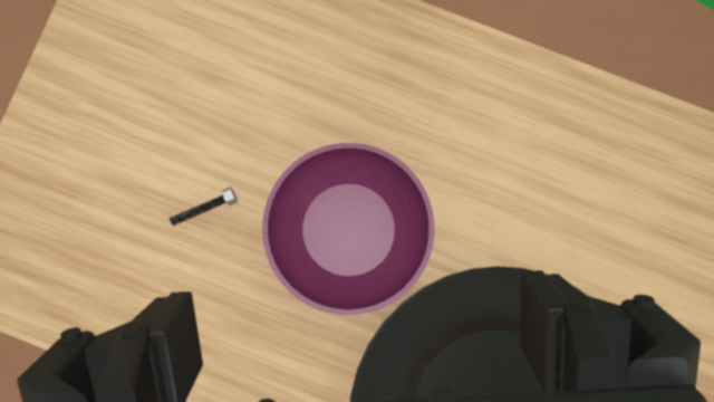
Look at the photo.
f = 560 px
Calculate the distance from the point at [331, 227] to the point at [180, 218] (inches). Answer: 3.5 inches
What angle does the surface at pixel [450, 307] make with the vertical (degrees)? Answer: 79°
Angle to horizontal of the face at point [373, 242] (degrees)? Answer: 0°
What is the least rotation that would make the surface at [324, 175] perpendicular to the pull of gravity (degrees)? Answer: 46°
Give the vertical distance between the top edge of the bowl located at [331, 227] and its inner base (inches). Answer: 1.0 inches
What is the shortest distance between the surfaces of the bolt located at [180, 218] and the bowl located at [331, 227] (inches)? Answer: 1.0 inches
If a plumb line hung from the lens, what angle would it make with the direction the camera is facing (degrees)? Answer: 5°
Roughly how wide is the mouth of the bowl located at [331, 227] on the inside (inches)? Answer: 3.5 inches
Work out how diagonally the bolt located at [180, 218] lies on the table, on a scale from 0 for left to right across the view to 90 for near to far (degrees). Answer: 24°
